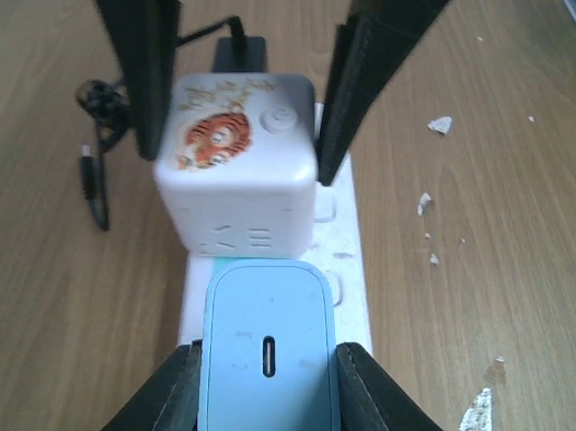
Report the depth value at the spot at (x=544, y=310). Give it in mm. ~213 mm
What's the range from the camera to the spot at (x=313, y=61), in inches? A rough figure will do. ~12 in
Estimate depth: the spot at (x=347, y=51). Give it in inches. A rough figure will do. ~6 in
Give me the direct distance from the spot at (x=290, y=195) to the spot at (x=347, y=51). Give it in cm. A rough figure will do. ~5 cm
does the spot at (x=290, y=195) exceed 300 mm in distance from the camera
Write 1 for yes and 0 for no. 0
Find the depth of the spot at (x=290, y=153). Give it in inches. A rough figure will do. ~6 in
